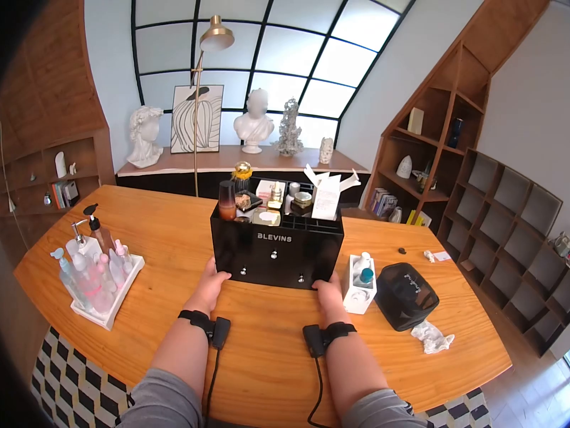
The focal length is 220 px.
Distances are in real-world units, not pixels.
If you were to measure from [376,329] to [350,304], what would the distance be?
0.315ft

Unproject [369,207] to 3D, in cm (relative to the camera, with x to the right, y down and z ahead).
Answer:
(99.6, -7.5, 245.4)

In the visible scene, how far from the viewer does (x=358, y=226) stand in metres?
0.840

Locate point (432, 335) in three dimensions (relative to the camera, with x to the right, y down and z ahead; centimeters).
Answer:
(37.6, 32.6, 41.3)

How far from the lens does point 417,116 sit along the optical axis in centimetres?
164.5

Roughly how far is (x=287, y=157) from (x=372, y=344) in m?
2.174

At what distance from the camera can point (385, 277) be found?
1.674ft

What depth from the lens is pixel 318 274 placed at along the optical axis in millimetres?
537

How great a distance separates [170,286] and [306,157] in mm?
2072

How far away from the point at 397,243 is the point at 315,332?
0.549 metres

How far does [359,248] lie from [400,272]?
0.240m

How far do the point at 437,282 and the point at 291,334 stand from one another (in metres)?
0.528

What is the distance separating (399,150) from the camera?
6.725 feet

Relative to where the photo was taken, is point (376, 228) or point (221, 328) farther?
point (376, 228)

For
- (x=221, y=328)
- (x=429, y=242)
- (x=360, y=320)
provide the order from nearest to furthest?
(x=221, y=328), (x=360, y=320), (x=429, y=242)

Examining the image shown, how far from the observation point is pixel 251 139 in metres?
2.247

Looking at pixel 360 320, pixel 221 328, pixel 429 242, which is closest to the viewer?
pixel 221 328

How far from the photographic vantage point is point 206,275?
466 mm

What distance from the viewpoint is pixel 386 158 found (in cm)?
210.4

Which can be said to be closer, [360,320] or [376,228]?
[360,320]

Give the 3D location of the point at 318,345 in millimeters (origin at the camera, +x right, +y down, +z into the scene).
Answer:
(60, 260, 372)

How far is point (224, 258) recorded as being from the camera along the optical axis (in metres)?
0.545
